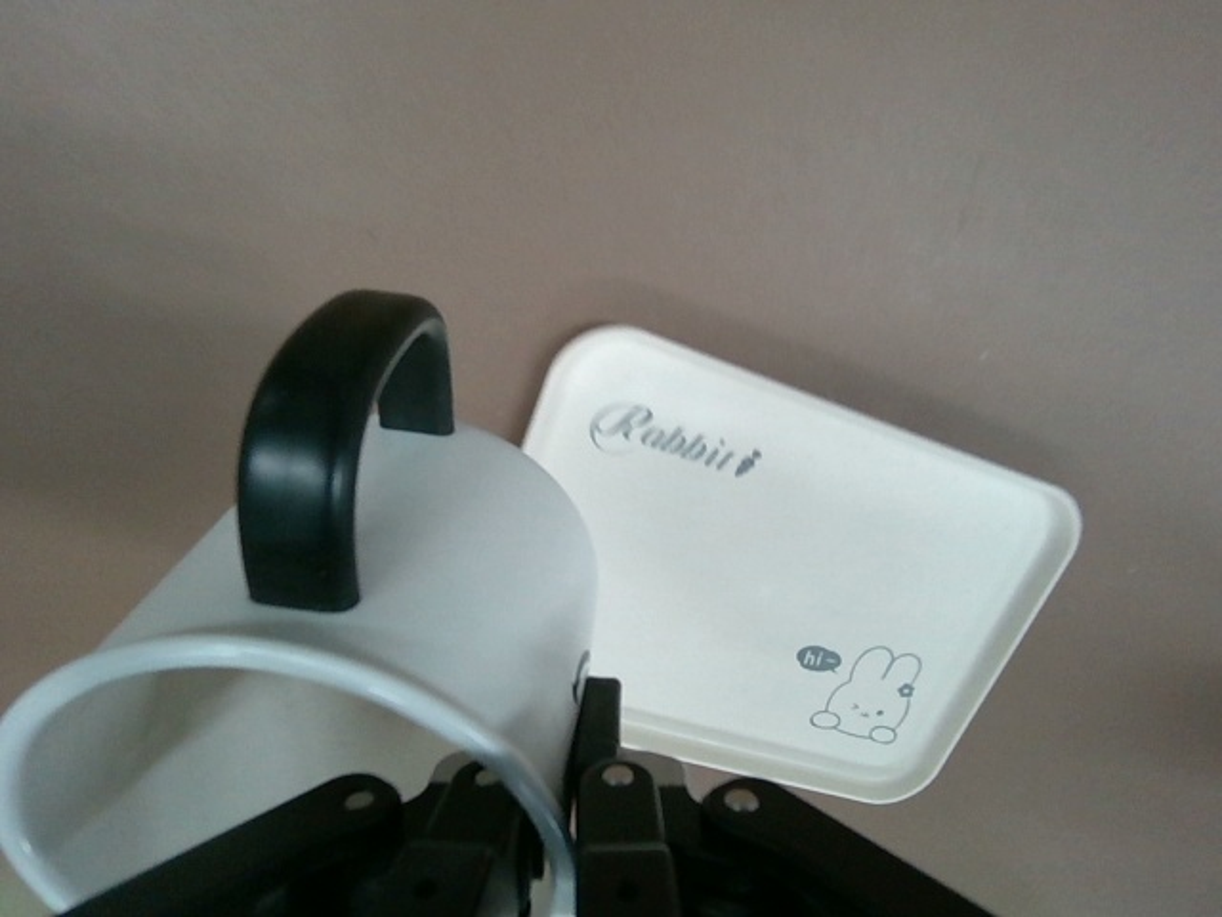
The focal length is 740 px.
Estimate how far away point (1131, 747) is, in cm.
47.1
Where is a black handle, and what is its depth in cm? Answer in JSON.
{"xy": [325, 459], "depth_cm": 10.0}
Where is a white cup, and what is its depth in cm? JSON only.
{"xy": [384, 610], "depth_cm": 11.0}
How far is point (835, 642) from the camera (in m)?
0.417
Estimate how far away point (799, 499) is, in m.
0.383
